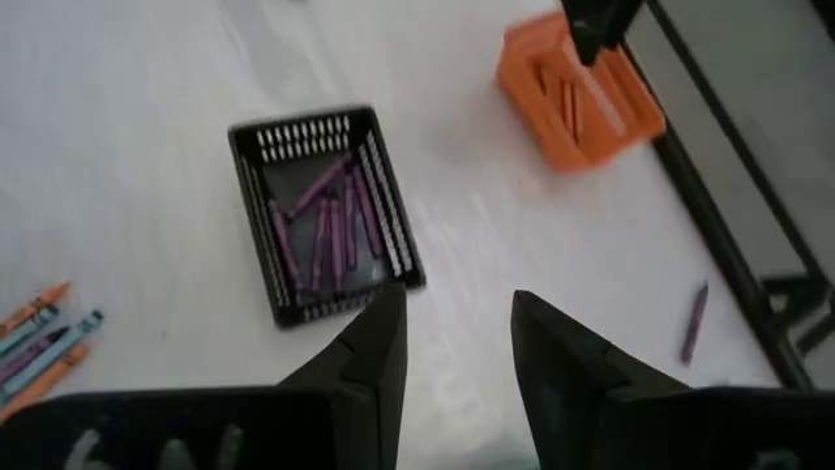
Query: With pixel rows counted downward from the top edge, which has the larger row number, the purple crayon seen at (369, 219) or the teal crayon seen at (88, 325)?
Result: The teal crayon.
Query: Which side of the orange crayon seen at (54, 294) do I nudge, right or left, so it ends up closer to the middle of the image?
Result: Left.
Query: If the orange crayon seen at (54, 294) and the purple crayon seen at (369, 219) exchange spots in this image, where does the orange crayon seen at (54, 294) sit relative to the purple crayon seen at (369, 219), left or right?
Result: Right.
